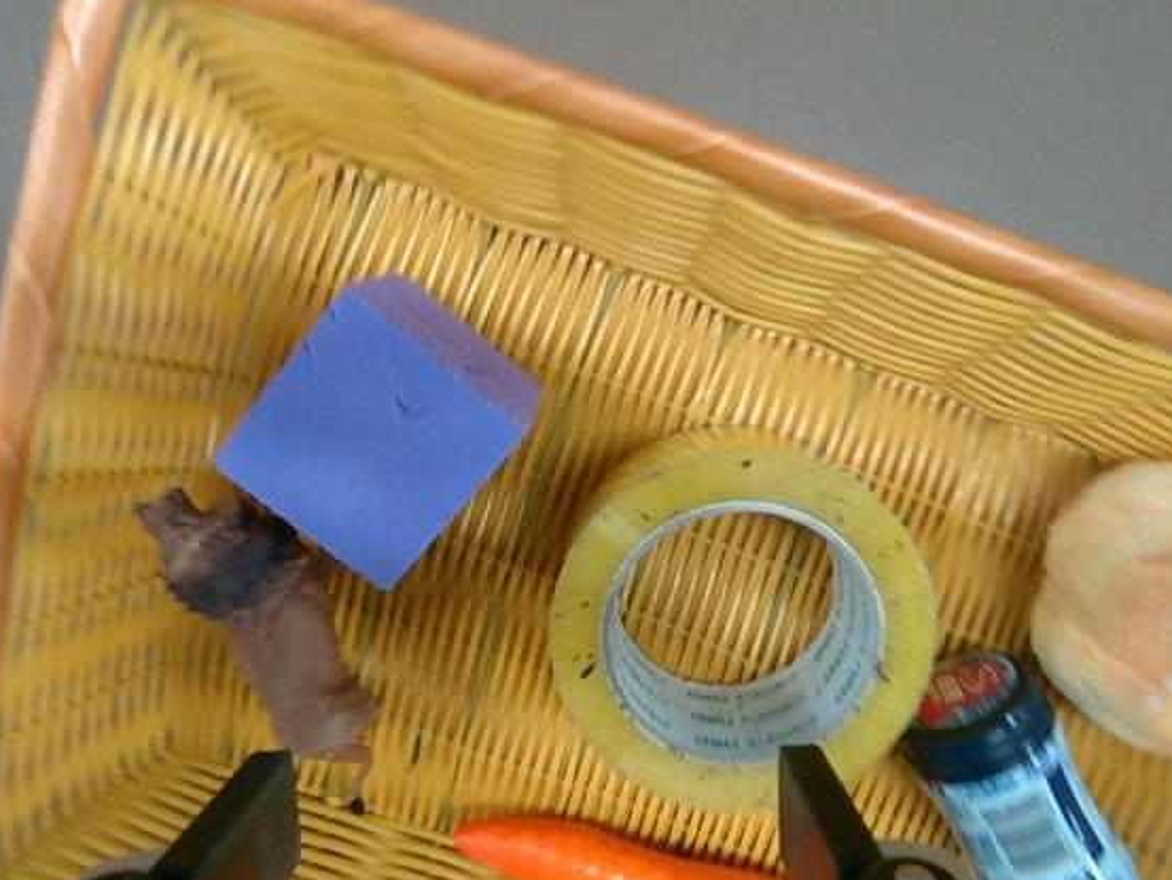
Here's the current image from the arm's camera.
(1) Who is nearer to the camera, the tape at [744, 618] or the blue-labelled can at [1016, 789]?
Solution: the blue-labelled can
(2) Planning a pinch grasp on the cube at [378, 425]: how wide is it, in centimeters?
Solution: roughly 5.8 cm
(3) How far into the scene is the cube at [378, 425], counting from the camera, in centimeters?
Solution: roughly 21.2 cm
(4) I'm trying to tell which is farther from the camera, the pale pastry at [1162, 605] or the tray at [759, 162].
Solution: the pale pastry
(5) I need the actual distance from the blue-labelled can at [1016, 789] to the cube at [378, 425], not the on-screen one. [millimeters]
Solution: roughly 213 mm
